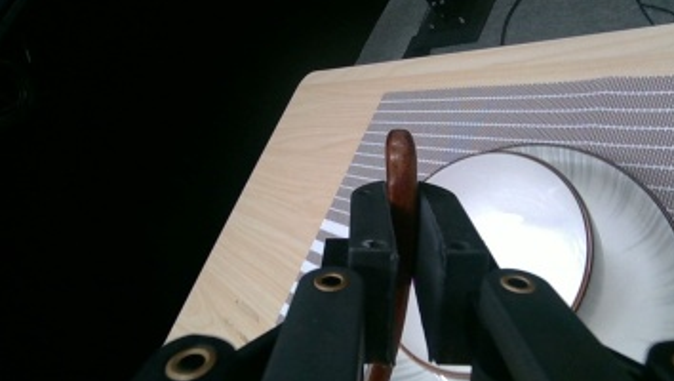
the surface at [358, 92] / the surface at [596, 322] distance (cm): 34.8
the surface at [644, 271] / the surface at [398, 103] distance (cm): 27.1
the surface at [577, 111] / the surface at [280, 39] distance (cm): 107.4
estimated depth of the surface at [280, 39] (cm): 121.9
closer one (the surface at [596, 322], the surface at [633, 63]): surface at [596, 322]
